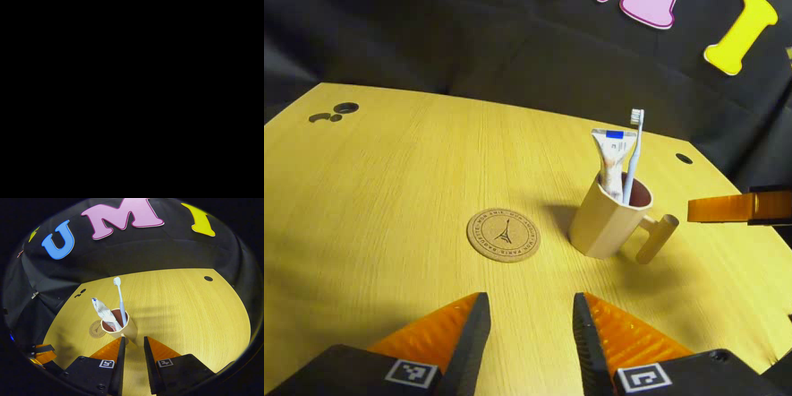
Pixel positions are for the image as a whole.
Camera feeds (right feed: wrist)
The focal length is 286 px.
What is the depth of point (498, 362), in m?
0.20
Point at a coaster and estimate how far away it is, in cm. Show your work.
Position in the image: (503, 236)
Opposite edges: (466, 235), (540, 235)
Apparent size = 540 - 466 = 74 px
True size ≈ 9.0 cm
Depth = focal length · true size / apparent size = 286 · 9.0 / 74 = 34.8 cm
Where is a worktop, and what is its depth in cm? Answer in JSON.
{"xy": [342, 218], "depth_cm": 27.5}
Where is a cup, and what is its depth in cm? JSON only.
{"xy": [605, 226], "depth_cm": 31.4}
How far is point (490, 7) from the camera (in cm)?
45.7
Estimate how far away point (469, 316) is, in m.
0.12
